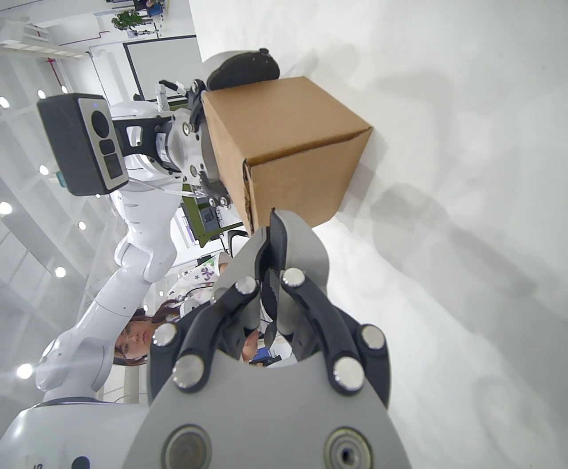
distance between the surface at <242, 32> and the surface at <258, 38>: 4.8cm
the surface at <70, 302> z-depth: 369.3cm
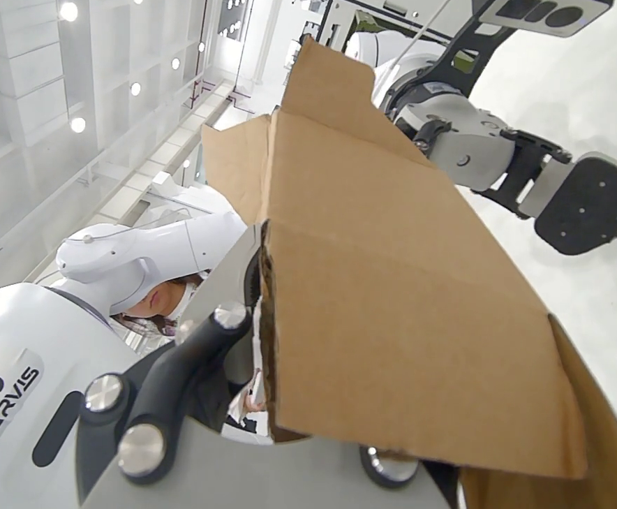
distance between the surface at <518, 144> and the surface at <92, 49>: 531.5cm
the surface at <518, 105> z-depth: 38.5cm
